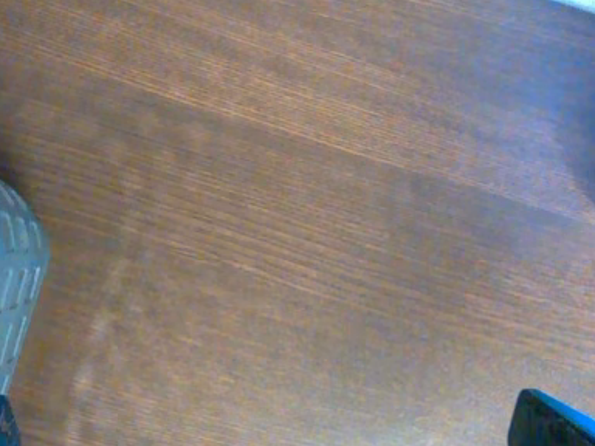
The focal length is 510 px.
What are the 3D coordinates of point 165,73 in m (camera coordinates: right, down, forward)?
(-0.095, -0.107, 0.359)

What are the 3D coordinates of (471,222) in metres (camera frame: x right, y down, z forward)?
(0.125, 0.000, 0.372)

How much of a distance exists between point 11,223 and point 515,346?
34.1 centimetres

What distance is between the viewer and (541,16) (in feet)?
1.265

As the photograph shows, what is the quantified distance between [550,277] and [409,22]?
0.697 ft

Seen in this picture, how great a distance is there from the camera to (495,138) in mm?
377

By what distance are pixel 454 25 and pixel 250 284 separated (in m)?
0.240

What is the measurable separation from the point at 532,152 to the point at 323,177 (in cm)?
15.5

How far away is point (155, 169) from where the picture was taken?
354 millimetres

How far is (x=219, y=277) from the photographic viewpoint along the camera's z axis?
0.353 metres

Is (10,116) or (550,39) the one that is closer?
(10,116)

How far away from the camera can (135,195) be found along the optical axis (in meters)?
0.352

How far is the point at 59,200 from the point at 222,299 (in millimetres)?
135

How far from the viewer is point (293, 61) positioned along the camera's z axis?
0.368m

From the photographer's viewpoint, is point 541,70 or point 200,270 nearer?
point 200,270

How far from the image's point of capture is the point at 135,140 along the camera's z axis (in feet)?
1.161

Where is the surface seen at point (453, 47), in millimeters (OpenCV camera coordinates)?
(113, -128, 378)

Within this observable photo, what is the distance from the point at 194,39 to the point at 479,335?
0.296 metres

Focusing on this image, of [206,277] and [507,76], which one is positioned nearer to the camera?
[206,277]

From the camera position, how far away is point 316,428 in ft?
1.156

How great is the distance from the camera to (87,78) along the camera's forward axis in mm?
354
